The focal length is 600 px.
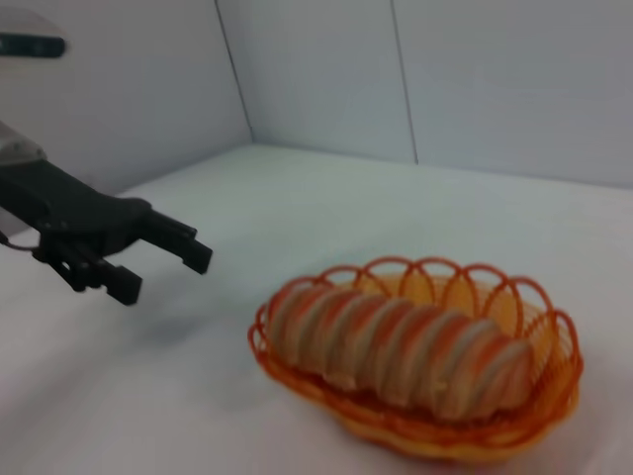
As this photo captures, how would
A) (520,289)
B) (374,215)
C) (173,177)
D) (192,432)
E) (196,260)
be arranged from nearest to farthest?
1. (192,432)
2. (520,289)
3. (196,260)
4. (374,215)
5. (173,177)

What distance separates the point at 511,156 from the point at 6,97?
68.4 centimetres

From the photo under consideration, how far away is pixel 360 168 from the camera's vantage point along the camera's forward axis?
757 mm

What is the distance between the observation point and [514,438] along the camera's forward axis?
277 millimetres

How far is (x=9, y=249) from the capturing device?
0.779 meters

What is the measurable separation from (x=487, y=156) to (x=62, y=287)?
1.501 ft

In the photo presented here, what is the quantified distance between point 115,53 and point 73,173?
0.628ft

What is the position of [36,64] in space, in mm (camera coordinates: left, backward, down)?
(405, -855, -246)

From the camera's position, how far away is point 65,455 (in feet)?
1.191

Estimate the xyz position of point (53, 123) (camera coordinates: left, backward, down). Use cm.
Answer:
(39.3, -88.3, -16.9)

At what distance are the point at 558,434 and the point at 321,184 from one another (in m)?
0.481

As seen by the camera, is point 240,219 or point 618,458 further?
point 240,219

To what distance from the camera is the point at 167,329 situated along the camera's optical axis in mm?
480

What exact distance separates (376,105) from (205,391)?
466 millimetres

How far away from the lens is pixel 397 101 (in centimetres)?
71.0

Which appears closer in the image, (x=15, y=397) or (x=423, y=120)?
(x=15, y=397)

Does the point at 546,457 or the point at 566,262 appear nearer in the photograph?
the point at 546,457

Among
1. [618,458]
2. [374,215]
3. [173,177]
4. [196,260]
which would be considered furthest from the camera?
[173,177]

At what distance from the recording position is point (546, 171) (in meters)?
0.583

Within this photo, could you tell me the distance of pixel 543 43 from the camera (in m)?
0.526

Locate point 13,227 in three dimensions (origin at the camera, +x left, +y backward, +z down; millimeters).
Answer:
(451, -881, -17)

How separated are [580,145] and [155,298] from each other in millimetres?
405

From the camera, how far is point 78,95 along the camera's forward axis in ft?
2.934
